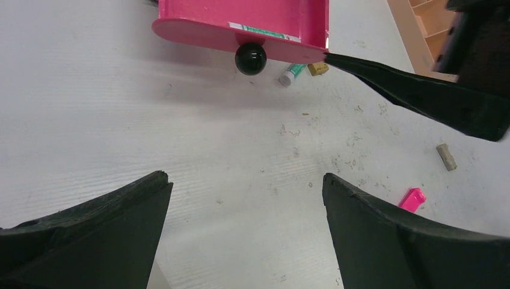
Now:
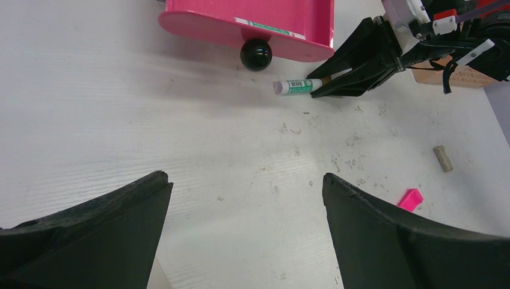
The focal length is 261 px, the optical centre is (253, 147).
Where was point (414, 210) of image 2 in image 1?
[416, 210]
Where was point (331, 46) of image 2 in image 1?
[326, 47]
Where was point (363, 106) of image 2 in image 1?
[363, 106]
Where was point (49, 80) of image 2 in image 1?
[49, 88]
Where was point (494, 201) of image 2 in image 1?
[500, 200]
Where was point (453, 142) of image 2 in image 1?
[457, 140]
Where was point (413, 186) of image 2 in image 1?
[415, 185]
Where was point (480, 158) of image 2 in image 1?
[486, 156]
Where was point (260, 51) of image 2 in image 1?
[254, 55]
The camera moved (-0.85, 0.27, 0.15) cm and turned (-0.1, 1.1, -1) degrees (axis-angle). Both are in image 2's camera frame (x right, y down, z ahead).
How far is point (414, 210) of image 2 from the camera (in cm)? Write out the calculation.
Same point in image 1: (416, 210)
Lens distortion: small
Corrected for the turn = (416, 210) rotated by (0.1, -1.1, 1) degrees = (408, 212)
Parallax in x = 408 - 414 = -6 px, too small to triangulate
Depth: about 45.4 cm
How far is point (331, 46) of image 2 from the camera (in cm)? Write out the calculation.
Same point in image 1: (326, 47)
Lens distortion: small
Corrected for the turn = (326, 47) rotated by (0.1, -1.1, 1) degrees = (322, 48)
Parallax in x = 322 - 331 = -9 px, too small to triangulate
Depth: about 27.0 cm
